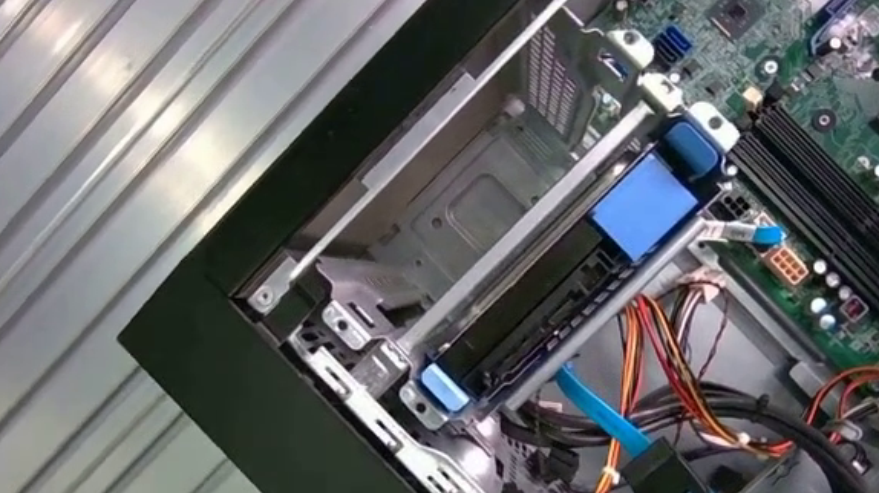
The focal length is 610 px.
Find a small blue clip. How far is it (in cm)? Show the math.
Pixel: (444, 386)
Edge pixels: (423, 370), (462, 409)
Apparent span = √((462 − 423)² + (409 − 370)²) = 55 px
Actual span ≈ 1.7 cm
Depth = focal length × actual span ÷ apparent span = 610 × 1.7 ÷ 55 = 18.9 cm
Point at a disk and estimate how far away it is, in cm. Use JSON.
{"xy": [535, 300], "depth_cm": 19.2}
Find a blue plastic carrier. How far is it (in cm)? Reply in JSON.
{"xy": [646, 207], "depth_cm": 18.3}
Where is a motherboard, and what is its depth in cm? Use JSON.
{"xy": [841, 117], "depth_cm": 30.7}
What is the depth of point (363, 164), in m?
0.175
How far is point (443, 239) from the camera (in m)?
0.341
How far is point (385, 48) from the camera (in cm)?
17.1
